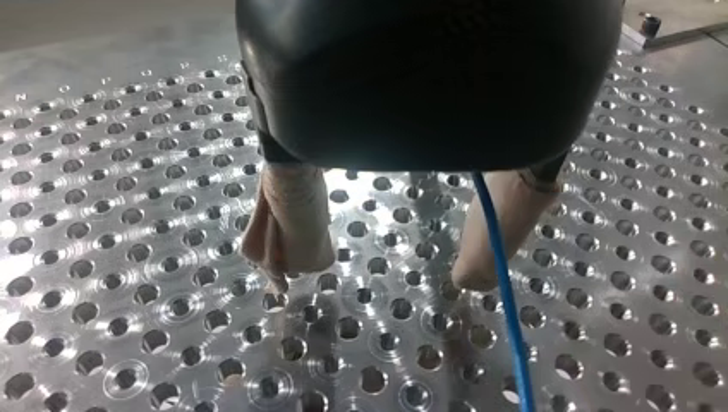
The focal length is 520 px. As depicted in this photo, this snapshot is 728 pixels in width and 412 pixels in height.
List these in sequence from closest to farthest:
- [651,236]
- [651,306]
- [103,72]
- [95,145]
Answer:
[651,306] → [651,236] → [95,145] → [103,72]

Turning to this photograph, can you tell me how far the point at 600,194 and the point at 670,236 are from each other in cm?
3.1

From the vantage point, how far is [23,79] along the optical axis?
268mm

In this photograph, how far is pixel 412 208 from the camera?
0.706ft

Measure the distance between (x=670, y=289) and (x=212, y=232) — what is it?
17.3 cm

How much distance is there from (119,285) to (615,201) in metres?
0.20

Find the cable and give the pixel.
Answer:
(507, 297)

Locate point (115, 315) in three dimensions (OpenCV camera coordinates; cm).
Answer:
(-8.6, 3.1, 17.7)

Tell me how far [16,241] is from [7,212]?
0.70 inches

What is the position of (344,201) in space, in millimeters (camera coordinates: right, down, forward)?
(-11, -9, 217)

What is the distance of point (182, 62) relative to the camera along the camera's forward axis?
0.28 metres

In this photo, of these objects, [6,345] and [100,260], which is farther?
[100,260]

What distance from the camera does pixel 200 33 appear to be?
0.999ft

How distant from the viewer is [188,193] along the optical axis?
0.22m

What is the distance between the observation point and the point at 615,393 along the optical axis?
16.4 cm

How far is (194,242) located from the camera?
201mm

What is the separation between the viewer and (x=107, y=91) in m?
0.26

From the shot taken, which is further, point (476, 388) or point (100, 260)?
point (100, 260)
